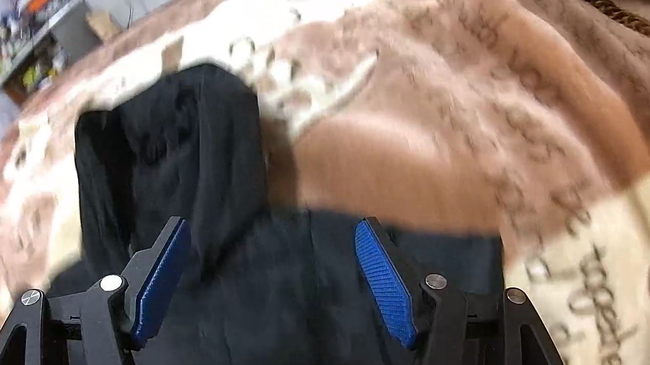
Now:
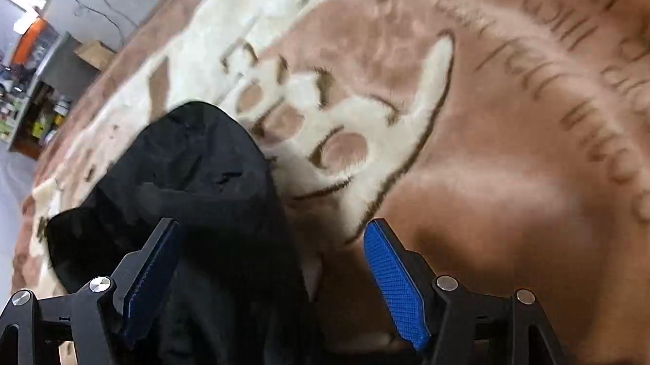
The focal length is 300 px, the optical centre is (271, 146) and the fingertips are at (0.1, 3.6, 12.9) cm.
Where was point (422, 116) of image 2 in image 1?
[348, 91]
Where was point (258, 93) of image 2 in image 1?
[251, 70]
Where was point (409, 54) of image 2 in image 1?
[351, 60]
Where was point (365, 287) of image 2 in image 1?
[291, 170]
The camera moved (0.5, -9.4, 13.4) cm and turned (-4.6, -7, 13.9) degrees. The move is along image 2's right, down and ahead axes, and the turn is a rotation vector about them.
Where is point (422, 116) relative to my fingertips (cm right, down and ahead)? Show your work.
In image 1: (348, 91)
Lens distortion: significant, but it mostly cancels in the depth
Without the rotation = (348, 91) rotated by (4.6, 7, -13.9) degrees = (371, 41)
Shift in y = 41 - 116 = -75 px
Pixels from centre = 41 - 146 = -105 px
Depth = (focal length × move down - pixels from centre × move ahead) / shift = (300 × (-9.4) - (-105) × 13.4) / (-75) = (-2820 - (-1407)) / (-75) = -1413 / (-75) = 18.8 cm
Right of the camera ≈ 10.5 cm
Down from the camera ≈ -2.1 cm
Offset = (right, down, depth) - fingertips = (10.5, -2.1, 18.8) - (0.1, 3.6, 12.9) = (10.4, -5.7, 5.9) cm
Would closing now pinch that exact spot? no
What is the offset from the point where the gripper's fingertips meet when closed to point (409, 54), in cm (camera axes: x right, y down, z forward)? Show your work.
In image 1: (351, 60)
Lens distortion: significant, but it mostly cancels in the depth
Without the rotation = (351, 60) rotated by (4.6, 7, -13.9) degrees = (366, 7)
Shift in y = 7 - 54 = -47 px
Pixels from centre = 7 - 146 = -139 px
Depth = (focal length × move down - pixels from centre × move ahead) / shift = (300 × (-9.4) - (-139) × 13.4) / (-47) = (-2820 - (-1862.6)) / (-47) = -957.4 / (-47) = 20.4 cm
Right of the camera ≈ 10.6 cm
Down from the camera ≈ -7.0 cm
Offset = (right, down, depth) - fingertips = (10.6, -7.0, 20.4) - (0.1, 3.6, 12.9) = (10.5, -10.6, 7.5) cm
Would closing now pinch that exact spot? no
